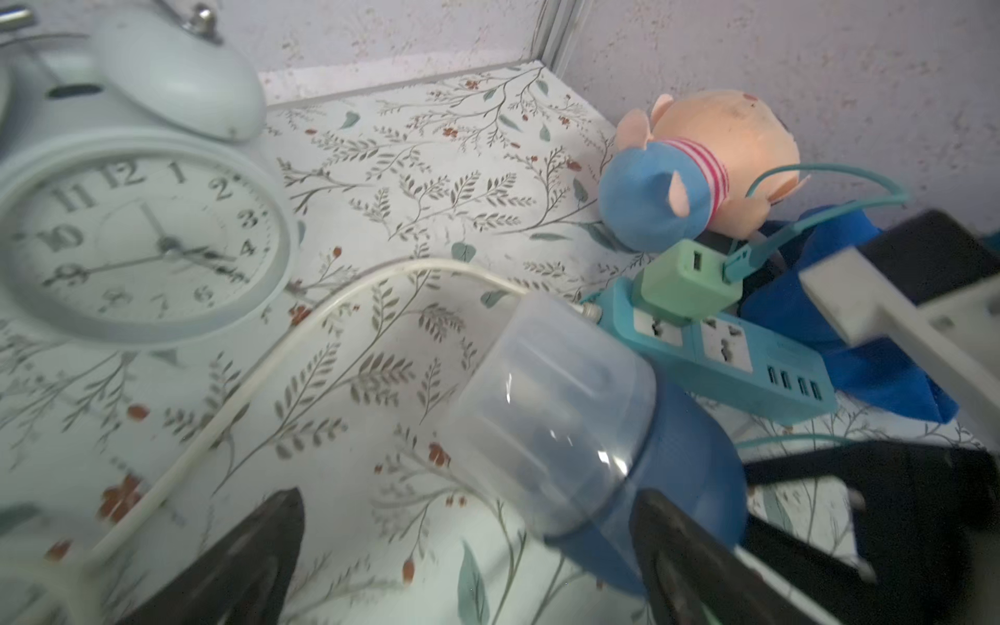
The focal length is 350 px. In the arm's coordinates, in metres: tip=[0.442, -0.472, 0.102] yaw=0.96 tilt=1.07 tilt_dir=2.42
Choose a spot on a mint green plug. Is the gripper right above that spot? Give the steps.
Mint green plug: pixel (682, 291)
Spot straight below the gripper: (438, 530)
Error right in the image ≈ 0.126 m
Error up in the image ≈ 0.108 m
Image right, in the arm's axes = (cos(yaw), sin(yaw)) = (cos(0.96), sin(0.96)) = (0.574, 0.819)
Image up, in the arm's axes = (-sin(yaw), cos(yaw)) = (-0.819, 0.574)
Move = error right × image right + error up × image up = 0.126 × (0.574, 0.819) + 0.108 × (-0.819, 0.574) = (-0.016, 0.165) m
Goal = tip + move = (0.442, -0.472) + (-0.016, 0.165) = (0.426, -0.307) m
Distance to move = √((-0.016)² + 0.165²) = 0.166 m
Lined up (within 0.02 m)? 0.166 ≥ 0.02, so no
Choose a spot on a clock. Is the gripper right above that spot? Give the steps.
Clock: pixel (147, 241)
Spot straight below the gripper: (438, 530)
Error right in the image ≈ -0.121 m
Error up in the image ≈ 0.080 m
Image right, in the arm's axes = (cos(yaw), sin(yaw)) = (cos(0.96), sin(0.96)) = (0.574, 0.819)
Image up, in the arm's axes = (-sin(yaw), cos(yaw)) = (-0.819, 0.574)
Move = error right × image right + error up × image up = -0.121 × (0.574, 0.819) + 0.080 × (-0.819, 0.574) = (-0.135, -0.053) m
Goal = tip + move = (0.442, -0.472) + (-0.135, -0.053) = (0.307, -0.525) m
Distance to move = √((-0.135)² + (-0.053)²) = 0.145 m
Lined up (within 0.02 m)? 0.145 ≥ 0.02, so no
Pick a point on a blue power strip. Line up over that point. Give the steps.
Blue power strip: pixel (724, 357)
Spot straight below the gripper: (438, 530)
Error right in the image ≈ 0.174 m
Error up in the image ≈ 0.090 m
Image right, in the arm's axes = (cos(yaw), sin(yaw)) = (cos(0.96), sin(0.96)) = (0.574, 0.819)
Image up, in the arm's axes = (-sin(yaw), cos(yaw)) = (-0.819, 0.574)
Move = error right × image right + error up × image up = 0.174 × (0.574, 0.819) + 0.090 × (-0.819, 0.574) = (0.026, 0.194) m
Goal = tip + move = (0.442, -0.472) + (0.026, 0.194) = (0.468, -0.278) m
Distance to move = √(0.026² + 0.194²) = 0.196 m
Lined up already (within 0.02 m)? 0.196 ≥ 0.02, so no
